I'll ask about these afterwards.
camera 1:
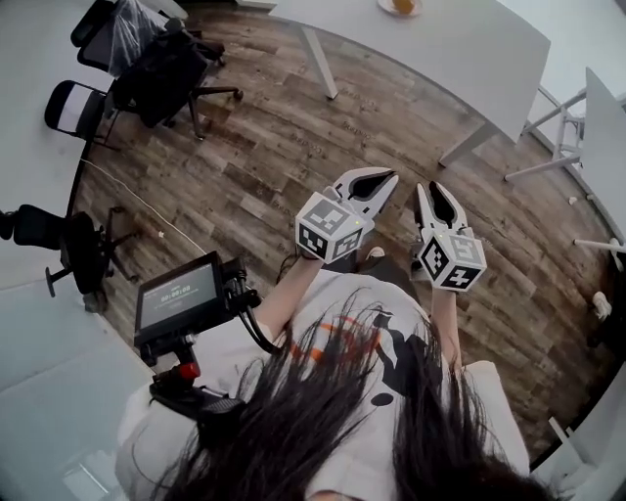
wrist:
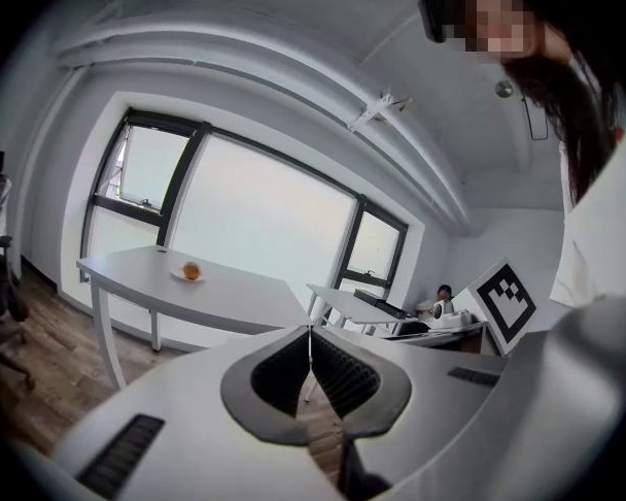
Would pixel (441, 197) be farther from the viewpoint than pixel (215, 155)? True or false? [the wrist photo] true
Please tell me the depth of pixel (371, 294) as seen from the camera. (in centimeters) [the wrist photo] around 123.6 cm
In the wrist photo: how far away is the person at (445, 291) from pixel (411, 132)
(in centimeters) around 175.9 cm
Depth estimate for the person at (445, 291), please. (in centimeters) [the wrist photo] around 153.4 cm
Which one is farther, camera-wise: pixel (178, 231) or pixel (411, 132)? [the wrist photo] pixel (178, 231)
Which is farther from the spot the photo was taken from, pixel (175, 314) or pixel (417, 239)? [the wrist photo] pixel (417, 239)
